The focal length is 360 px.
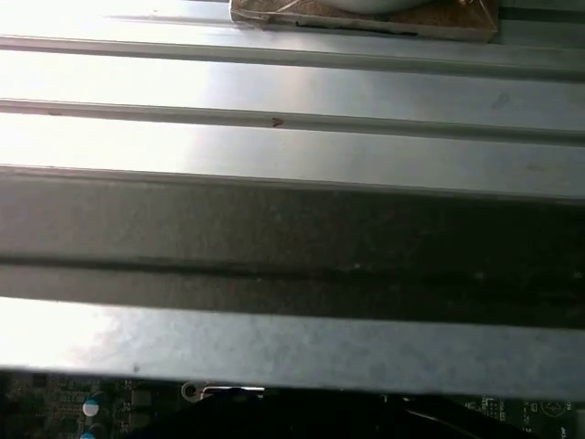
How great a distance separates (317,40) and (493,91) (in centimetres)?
11.0

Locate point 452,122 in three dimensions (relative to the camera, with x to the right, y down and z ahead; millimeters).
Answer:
(95, -60, 213)

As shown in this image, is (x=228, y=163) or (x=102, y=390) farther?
(x=228, y=163)

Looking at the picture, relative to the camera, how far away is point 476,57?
0.217 metres

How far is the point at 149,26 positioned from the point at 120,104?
54 millimetres

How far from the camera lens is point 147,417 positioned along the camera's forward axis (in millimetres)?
170

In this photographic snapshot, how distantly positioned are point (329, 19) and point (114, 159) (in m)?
0.151

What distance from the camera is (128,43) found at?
0.220 m

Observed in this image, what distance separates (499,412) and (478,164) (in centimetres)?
13.2

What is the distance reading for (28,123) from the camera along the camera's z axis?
214 millimetres

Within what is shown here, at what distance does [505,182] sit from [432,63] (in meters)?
0.083

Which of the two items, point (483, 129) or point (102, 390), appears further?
point (483, 129)

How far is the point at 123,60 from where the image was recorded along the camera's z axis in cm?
21.9

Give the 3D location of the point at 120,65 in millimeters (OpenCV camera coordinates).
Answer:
(-103, -96, 218)

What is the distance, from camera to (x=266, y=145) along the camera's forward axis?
0.697 ft

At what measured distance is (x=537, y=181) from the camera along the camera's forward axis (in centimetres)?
20.7

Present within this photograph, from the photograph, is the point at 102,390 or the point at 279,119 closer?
the point at 102,390

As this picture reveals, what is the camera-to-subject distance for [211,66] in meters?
0.218

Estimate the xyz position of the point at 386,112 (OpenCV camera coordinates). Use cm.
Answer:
(5.7, -6.6, 21.4)

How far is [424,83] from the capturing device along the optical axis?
0.709ft

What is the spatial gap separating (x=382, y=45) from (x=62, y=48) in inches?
7.75
